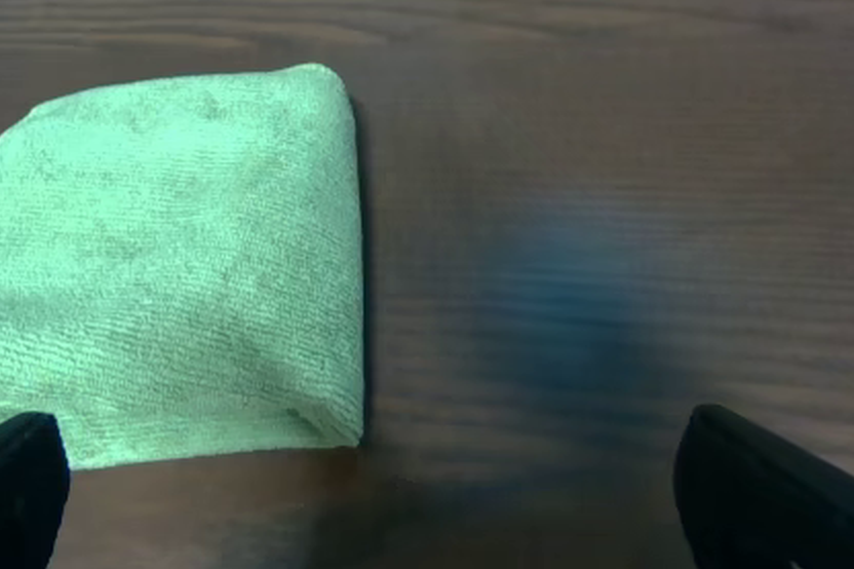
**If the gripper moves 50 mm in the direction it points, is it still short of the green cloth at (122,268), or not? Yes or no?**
yes

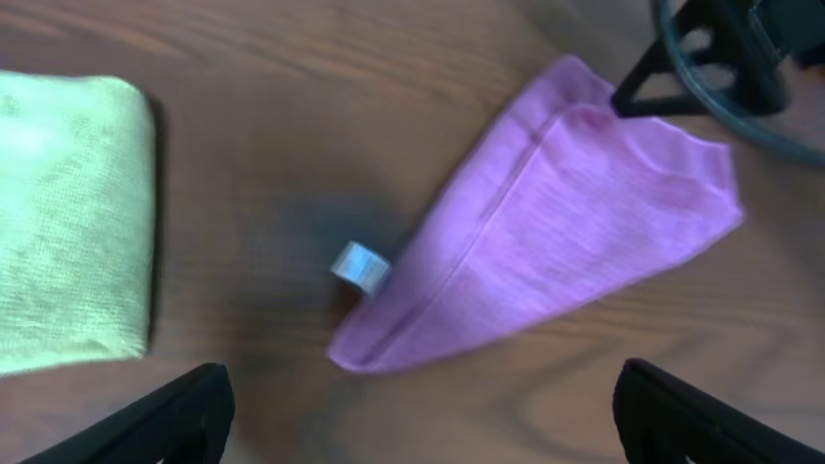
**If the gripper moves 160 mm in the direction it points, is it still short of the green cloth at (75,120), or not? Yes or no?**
no

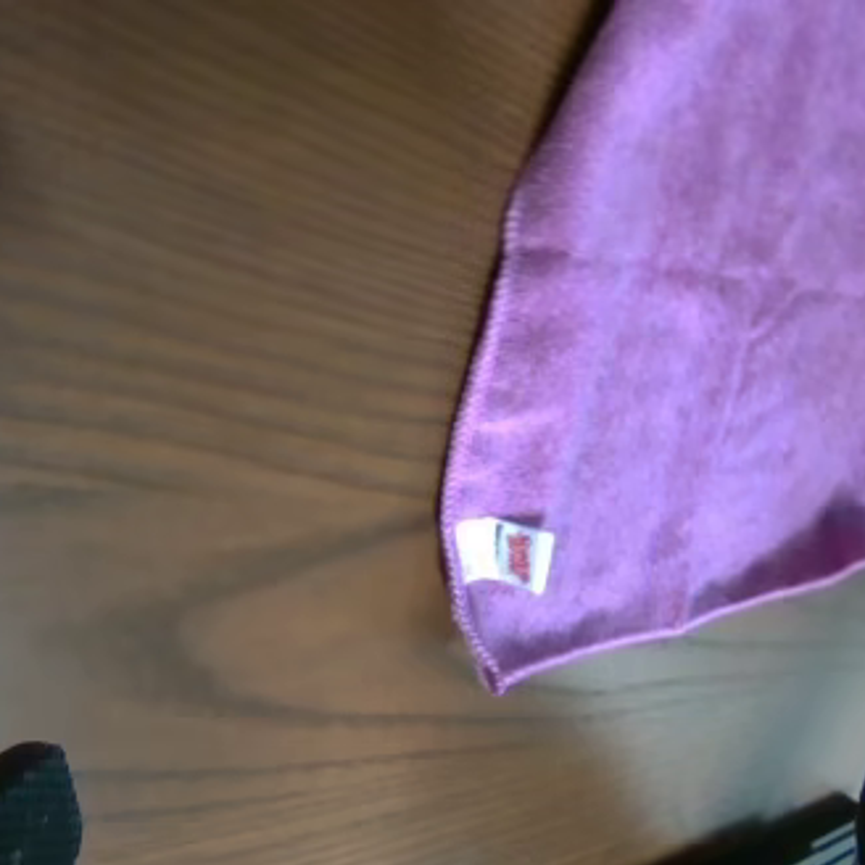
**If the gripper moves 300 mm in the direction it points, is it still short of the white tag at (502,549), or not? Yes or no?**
no

